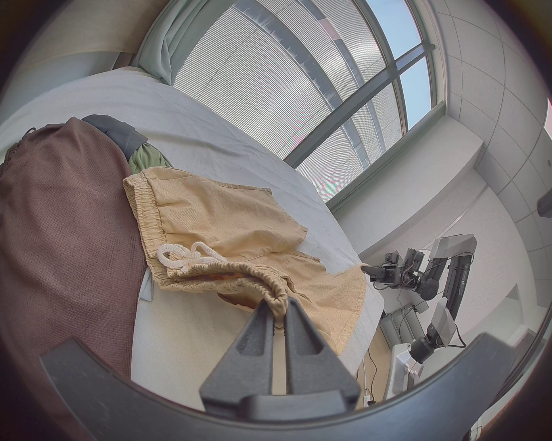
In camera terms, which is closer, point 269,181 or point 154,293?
point 154,293

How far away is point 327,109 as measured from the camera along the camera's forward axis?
47.58 inches

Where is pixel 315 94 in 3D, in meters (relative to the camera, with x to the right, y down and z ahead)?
(0.349, -1.125, 1.049)

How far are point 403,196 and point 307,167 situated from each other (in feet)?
4.581

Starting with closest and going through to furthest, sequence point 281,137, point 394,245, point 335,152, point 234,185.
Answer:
1. point 234,185
2. point 281,137
3. point 335,152
4. point 394,245

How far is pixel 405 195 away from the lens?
1603 mm

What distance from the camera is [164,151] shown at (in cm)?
28.8

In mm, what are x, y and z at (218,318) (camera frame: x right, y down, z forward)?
(-81, 140, 181)

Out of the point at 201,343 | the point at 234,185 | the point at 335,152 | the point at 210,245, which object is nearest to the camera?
the point at 201,343

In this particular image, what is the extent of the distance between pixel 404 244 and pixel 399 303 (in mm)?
998

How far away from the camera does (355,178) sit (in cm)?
195.1

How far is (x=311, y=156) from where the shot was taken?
4.972 feet

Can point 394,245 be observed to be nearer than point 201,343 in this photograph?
No

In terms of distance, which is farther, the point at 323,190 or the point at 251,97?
the point at 323,190

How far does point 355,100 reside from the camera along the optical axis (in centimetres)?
110.8

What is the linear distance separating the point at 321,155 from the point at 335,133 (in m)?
0.281

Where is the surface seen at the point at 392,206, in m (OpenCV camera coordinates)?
(1.593, -0.188, 1.708)

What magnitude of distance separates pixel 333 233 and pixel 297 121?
3.500 ft

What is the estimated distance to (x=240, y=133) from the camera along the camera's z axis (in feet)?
2.954

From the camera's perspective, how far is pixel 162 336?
0.381ft

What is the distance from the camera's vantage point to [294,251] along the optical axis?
441 millimetres

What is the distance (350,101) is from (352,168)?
0.891 metres

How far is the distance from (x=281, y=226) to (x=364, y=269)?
0.273 metres
